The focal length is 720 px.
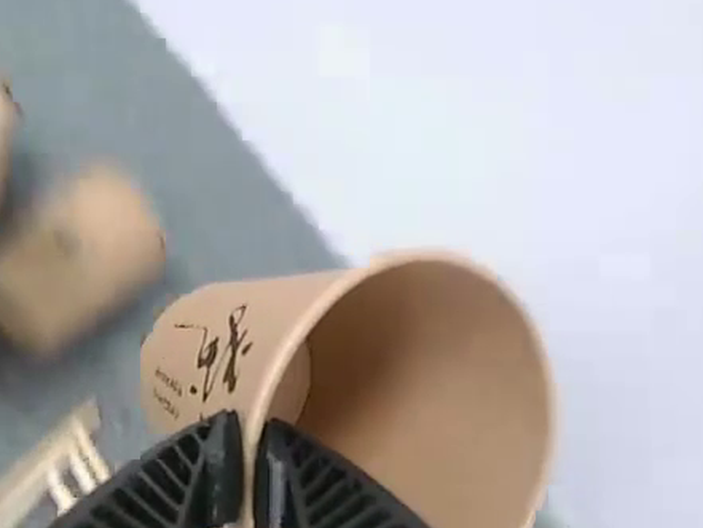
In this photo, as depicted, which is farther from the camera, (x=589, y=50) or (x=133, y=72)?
(x=133, y=72)

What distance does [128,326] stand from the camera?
43.1 centimetres

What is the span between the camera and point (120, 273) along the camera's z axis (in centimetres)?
40.2

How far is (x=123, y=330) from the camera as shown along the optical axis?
428 millimetres

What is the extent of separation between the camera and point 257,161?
1.880 feet

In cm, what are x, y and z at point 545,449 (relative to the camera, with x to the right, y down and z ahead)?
(4.7, 4.5, 17.5)

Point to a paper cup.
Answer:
(421, 386)

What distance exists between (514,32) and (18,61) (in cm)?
32.6

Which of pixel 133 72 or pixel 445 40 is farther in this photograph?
pixel 133 72

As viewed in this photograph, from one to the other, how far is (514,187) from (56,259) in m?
0.272

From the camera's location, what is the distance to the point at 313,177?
0.532m

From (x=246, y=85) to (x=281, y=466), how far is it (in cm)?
45.3

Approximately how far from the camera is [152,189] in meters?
0.500

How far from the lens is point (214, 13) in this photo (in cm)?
52.3

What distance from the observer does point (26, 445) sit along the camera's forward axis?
36.1 cm

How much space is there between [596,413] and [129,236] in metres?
0.319

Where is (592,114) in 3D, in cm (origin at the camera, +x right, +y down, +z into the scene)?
(13.3, -8.3, 41.4)

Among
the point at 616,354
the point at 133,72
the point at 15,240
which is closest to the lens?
the point at 15,240
